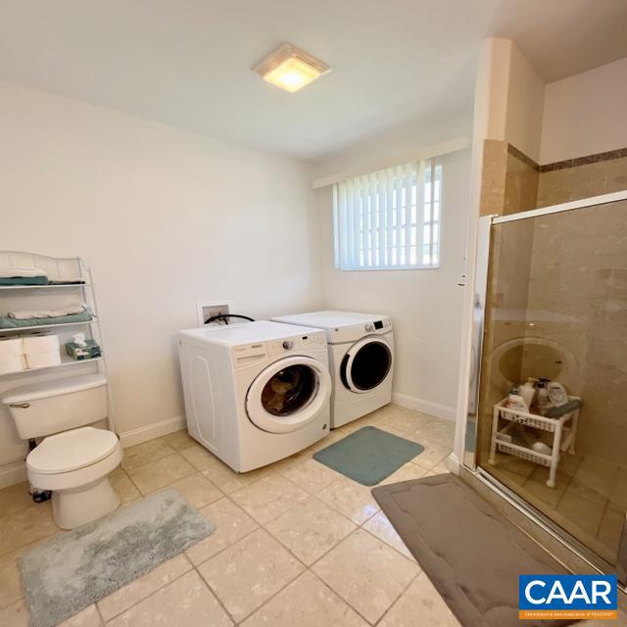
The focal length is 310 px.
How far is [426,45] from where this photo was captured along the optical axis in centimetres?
147

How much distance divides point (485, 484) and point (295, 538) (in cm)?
104

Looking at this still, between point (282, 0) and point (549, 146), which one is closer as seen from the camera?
point (282, 0)

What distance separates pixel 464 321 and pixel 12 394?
98.1 inches

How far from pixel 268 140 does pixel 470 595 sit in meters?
2.91

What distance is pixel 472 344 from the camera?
1.67 m

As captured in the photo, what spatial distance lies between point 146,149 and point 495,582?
2954 mm

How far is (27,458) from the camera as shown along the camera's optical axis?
1451 mm

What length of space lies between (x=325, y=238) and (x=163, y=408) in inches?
82.4

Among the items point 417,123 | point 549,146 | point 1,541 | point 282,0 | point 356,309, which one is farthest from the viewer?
point 356,309

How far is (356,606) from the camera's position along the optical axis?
112 centimetres

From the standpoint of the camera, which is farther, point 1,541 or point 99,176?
point 99,176

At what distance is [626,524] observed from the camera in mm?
1153

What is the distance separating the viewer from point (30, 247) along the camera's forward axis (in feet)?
5.80

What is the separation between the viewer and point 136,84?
66.1 inches

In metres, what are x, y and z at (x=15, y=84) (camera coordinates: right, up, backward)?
(-1.60, 1.23, -1.66)

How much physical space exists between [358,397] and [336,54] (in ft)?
7.00

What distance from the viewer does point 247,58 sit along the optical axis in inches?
59.3

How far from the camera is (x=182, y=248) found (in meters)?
2.29

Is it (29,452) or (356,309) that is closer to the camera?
(29,452)

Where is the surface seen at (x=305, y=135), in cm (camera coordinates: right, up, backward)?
(-6, 138, -239)

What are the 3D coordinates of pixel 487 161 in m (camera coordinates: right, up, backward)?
(0.87, 0.76, -1.53)

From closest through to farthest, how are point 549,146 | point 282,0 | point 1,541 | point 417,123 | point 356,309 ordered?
point 282,0
point 1,541
point 549,146
point 417,123
point 356,309
